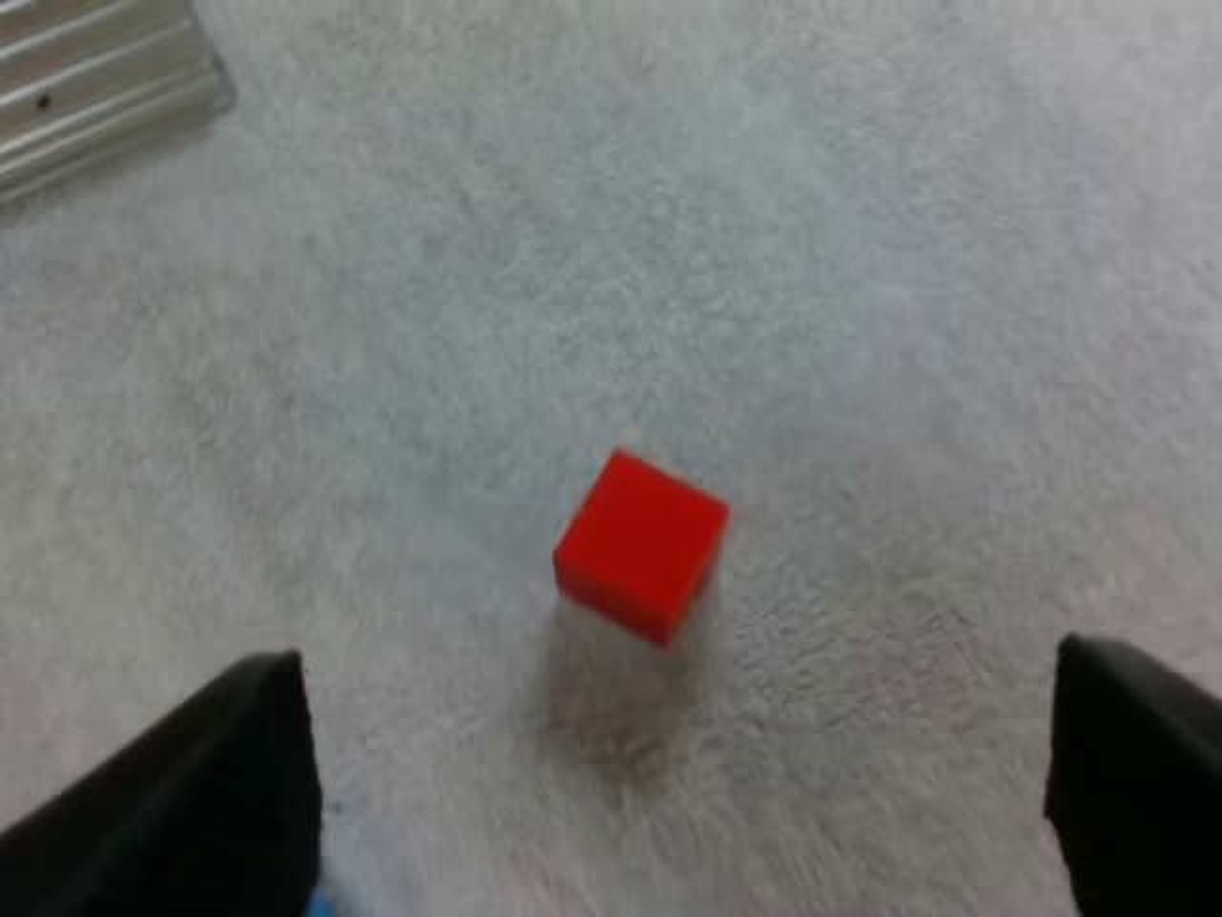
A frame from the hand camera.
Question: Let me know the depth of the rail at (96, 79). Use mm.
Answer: Its depth is about 419mm.

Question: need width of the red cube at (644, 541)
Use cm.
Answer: My estimate is 4.1cm.

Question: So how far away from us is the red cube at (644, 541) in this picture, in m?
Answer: 0.322m from the camera.

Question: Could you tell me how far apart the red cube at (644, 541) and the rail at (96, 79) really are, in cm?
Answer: Just about 27.0cm.

